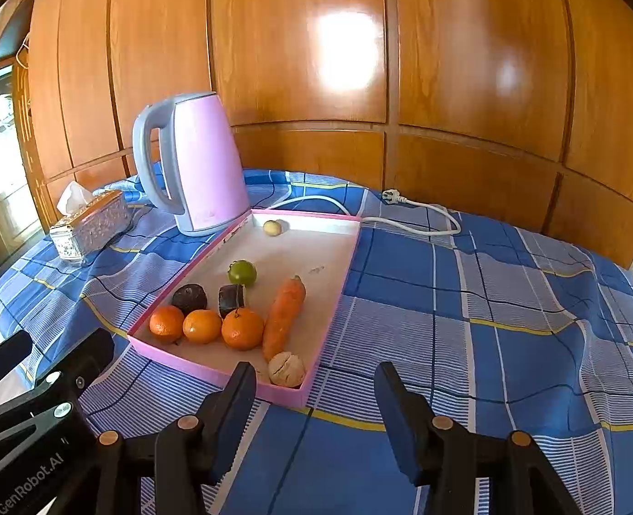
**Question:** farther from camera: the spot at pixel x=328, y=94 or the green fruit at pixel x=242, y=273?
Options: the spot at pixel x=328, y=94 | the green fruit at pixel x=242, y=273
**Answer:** the spot at pixel x=328, y=94

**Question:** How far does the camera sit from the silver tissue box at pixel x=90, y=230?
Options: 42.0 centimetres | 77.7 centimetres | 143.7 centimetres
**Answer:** 42.0 centimetres

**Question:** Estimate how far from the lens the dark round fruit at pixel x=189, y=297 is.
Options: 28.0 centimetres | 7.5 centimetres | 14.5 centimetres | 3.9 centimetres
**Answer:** 28.0 centimetres

